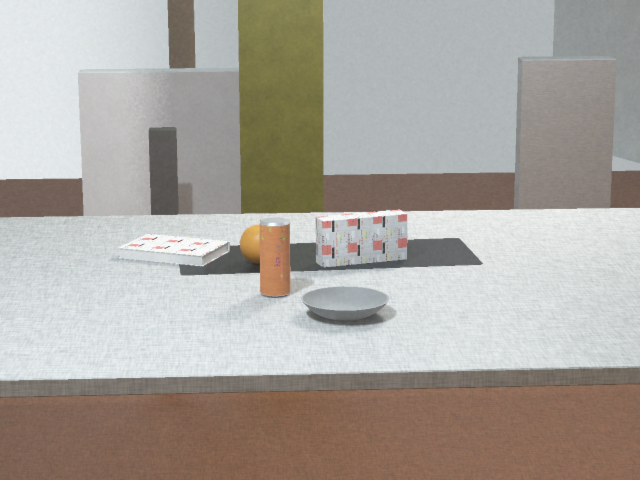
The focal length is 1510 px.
<question>Depth estimate for the box seen at <361, 238>, please.
Options: 4.33 meters | 6.60 meters | 10.06 meters | 2.84 meters</question>
<answer>2.84 meters</answer>
<question>closest to cam between point <464, 461> and the can seen at <274, 257>?
Options: the can seen at <274, 257> | point <464, 461></question>
<answer>the can seen at <274, 257></answer>
<question>Looking at this photo, is point <603, 346> or the book seen at <174, 250> farther from where the picture was taken?
Options: the book seen at <174, 250> | point <603, 346></question>
<answer>the book seen at <174, 250></answer>
